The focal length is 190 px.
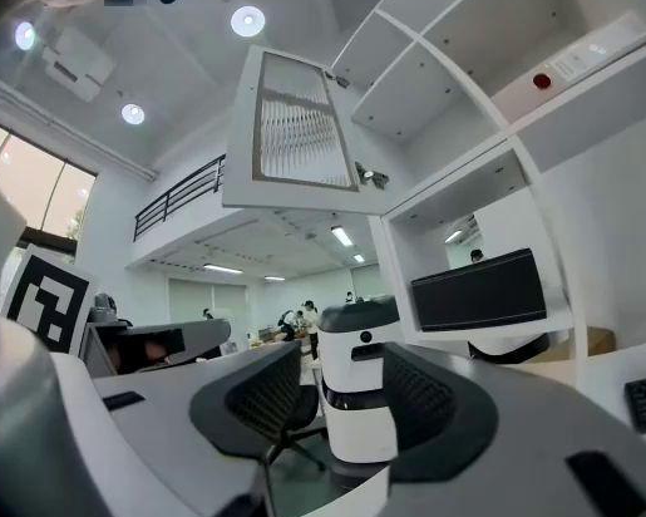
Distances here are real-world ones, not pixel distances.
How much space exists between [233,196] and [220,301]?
22.015 ft

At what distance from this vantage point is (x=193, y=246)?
342.5cm

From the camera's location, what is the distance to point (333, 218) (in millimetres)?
3305

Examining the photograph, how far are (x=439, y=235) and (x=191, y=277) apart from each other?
5.980m

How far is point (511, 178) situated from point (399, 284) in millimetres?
295

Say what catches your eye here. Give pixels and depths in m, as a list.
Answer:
- door (300, 136): 0.356 m

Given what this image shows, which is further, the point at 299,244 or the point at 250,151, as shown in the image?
the point at 299,244

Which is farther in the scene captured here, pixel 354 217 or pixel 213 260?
pixel 213 260

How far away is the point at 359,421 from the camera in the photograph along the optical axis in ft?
2.344

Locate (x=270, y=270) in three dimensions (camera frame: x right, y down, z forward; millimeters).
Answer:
(-1526, 350, 5441)

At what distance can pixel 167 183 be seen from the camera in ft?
10.878

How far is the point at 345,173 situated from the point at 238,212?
227.1 cm

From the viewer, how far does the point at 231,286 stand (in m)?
6.281

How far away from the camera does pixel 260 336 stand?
20.803 feet

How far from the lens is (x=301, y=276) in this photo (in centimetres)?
639.8

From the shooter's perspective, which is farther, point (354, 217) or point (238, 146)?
point (354, 217)

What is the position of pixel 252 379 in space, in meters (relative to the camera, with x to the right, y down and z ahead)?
(-0.028, 0.047, 0.066)

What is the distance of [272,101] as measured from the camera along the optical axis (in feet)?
1.178
